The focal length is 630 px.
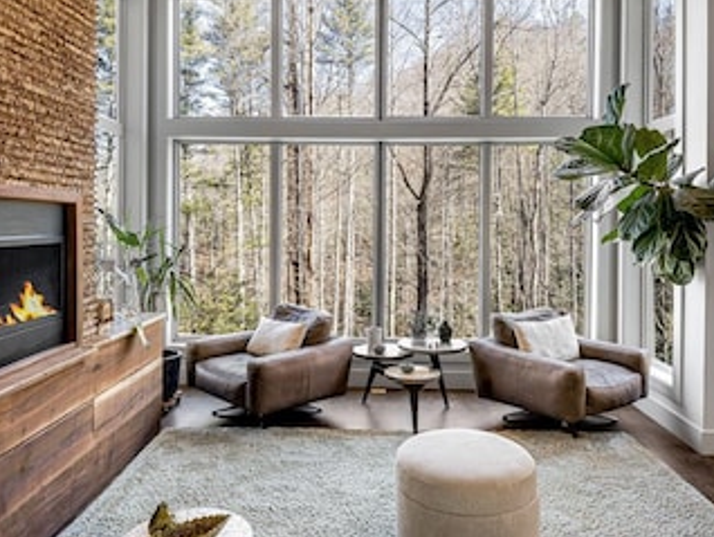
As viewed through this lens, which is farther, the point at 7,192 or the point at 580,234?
the point at 580,234

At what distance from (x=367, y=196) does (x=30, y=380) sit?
327 centimetres

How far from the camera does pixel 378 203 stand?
5.24 meters

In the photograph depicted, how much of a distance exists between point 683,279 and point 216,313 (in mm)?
3465

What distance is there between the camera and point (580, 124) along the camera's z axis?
5.04 metres

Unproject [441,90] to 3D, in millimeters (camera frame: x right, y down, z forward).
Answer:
(696, -1481, 5167)

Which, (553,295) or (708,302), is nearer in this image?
(708,302)

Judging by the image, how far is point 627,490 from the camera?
3189 mm

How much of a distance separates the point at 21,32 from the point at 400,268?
11.0ft

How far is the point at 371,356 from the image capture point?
423cm

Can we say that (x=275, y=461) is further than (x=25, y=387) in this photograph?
Yes

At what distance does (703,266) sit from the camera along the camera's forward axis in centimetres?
384

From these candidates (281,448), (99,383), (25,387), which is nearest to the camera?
(25,387)

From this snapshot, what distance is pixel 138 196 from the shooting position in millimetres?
5108

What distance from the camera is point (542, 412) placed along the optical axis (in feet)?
12.9

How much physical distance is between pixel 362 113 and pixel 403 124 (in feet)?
1.16

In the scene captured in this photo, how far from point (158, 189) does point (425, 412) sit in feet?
8.99

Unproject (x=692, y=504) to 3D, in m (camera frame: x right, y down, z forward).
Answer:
(1.58, 1.10, 3.06)

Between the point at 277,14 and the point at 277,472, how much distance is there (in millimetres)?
3611

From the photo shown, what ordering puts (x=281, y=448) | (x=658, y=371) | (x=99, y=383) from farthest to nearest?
(x=658, y=371)
(x=281, y=448)
(x=99, y=383)

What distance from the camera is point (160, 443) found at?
3.73 meters

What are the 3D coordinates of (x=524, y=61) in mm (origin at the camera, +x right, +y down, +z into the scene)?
(1375, -1711, 5123)

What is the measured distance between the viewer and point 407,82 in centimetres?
518
